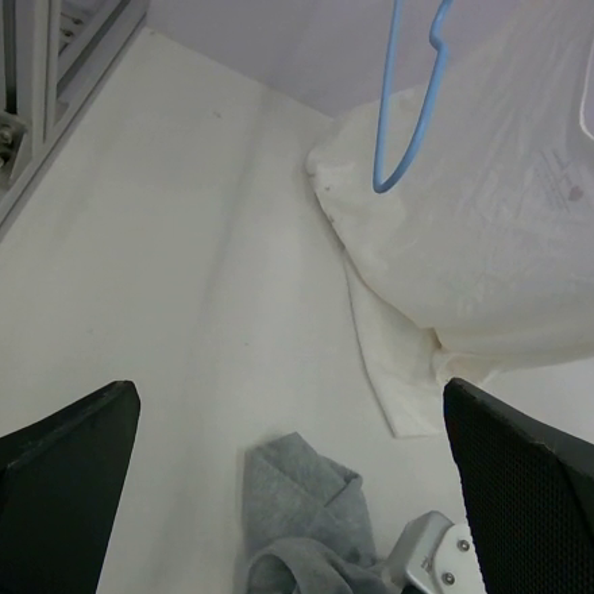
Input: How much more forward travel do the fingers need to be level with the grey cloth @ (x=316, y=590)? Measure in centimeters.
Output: 0.7 cm
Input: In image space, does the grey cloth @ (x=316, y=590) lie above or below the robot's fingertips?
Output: below
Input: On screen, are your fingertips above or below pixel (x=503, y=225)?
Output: below
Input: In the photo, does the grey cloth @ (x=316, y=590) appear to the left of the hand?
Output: no
